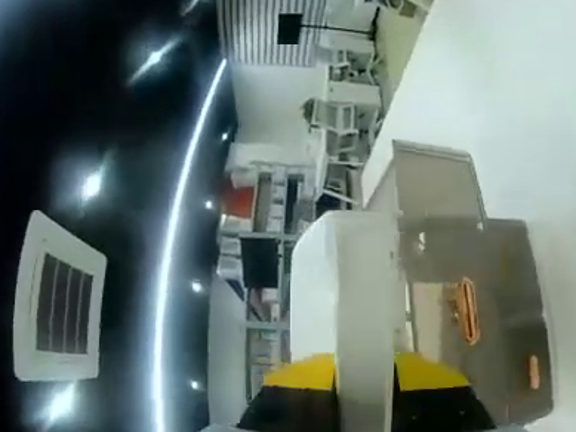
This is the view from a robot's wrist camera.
range to the point at (250,238): 2.92 m
range to the point at (372,55): 4.05 m
range to the point at (268,129): 6.04 m
range to the point at (305,108): 4.11 m
range to the point at (110,138): 2.68 m
range to the point at (111,154): 2.74 m
